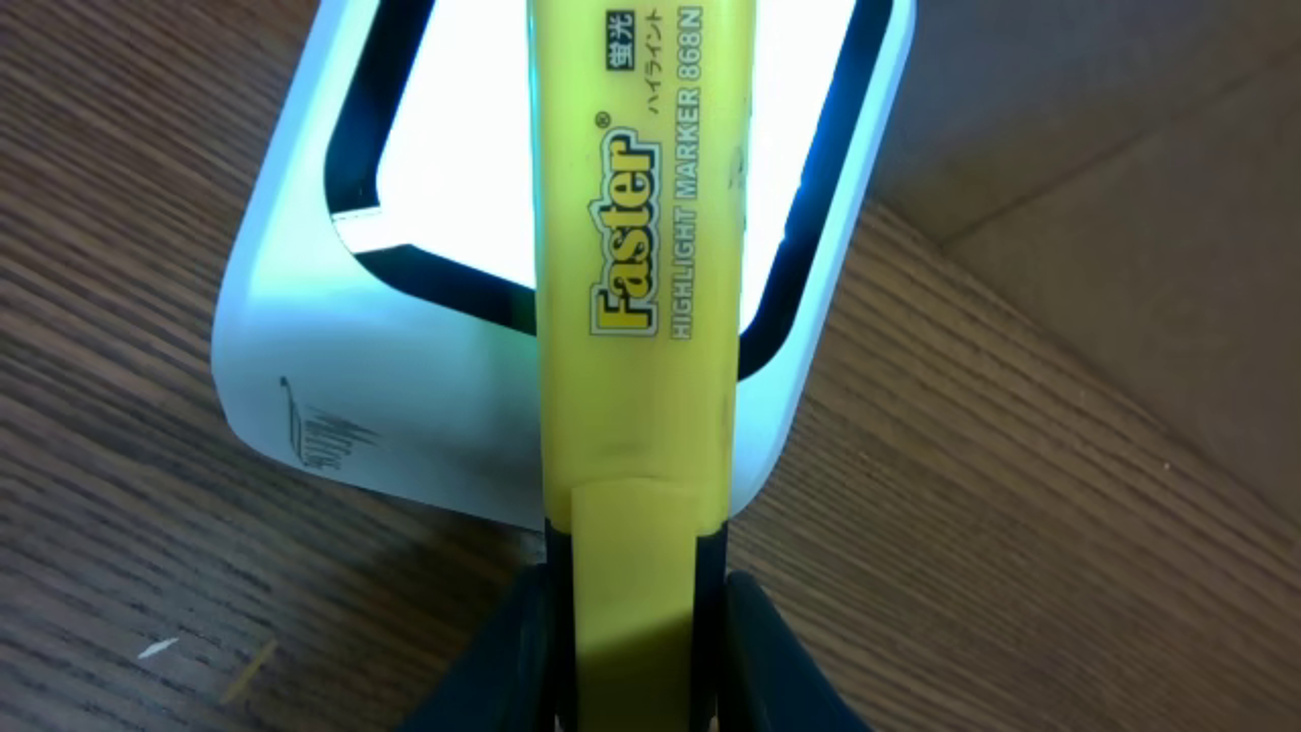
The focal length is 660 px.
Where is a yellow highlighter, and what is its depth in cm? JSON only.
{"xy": [643, 62], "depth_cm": 6.6}
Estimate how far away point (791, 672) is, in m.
0.064
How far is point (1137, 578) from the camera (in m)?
0.218
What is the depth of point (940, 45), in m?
0.175
